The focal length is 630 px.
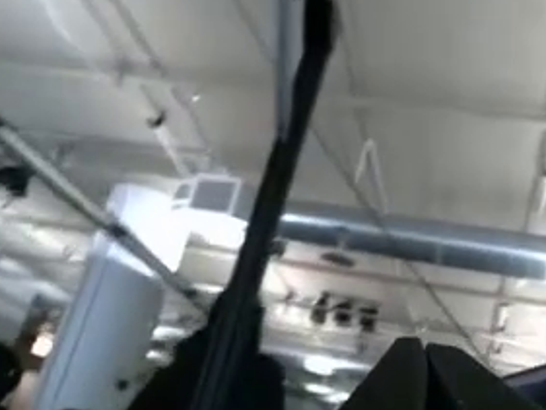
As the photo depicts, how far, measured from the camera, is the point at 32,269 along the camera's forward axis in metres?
5.75

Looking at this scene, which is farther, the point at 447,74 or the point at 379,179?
the point at 379,179

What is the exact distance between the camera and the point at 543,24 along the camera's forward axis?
218.8 cm

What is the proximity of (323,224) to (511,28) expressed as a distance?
1.84 m

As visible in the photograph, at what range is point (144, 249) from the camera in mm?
4437

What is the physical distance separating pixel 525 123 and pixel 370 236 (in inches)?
52.70

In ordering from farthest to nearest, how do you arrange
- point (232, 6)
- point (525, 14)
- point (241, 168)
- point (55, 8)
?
point (241, 168) → point (55, 8) → point (232, 6) → point (525, 14)

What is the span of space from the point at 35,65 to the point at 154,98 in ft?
1.98

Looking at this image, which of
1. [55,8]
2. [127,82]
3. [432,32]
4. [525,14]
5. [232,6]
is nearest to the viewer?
[525,14]

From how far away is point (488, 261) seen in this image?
3.63m

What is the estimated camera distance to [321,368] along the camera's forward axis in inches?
195.00

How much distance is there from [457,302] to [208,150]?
78.96 inches

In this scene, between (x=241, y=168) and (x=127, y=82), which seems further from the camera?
(x=241, y=168)

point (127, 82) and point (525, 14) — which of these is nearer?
point (525, 14)

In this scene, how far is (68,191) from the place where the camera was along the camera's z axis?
4.50 metres

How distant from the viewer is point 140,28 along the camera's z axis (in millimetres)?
2971

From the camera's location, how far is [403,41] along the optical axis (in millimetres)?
2484

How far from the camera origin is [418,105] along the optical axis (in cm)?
278.5

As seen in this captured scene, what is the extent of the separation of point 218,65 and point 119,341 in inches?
83.88

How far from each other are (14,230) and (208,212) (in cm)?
193.2

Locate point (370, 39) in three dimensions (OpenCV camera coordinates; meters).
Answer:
(0.392, -0.652, 2.540)

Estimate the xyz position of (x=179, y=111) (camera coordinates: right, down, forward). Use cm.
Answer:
(-47.3, -48.3, 348.4)

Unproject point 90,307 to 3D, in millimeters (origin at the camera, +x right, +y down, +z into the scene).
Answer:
(-1177, 683, 4318)
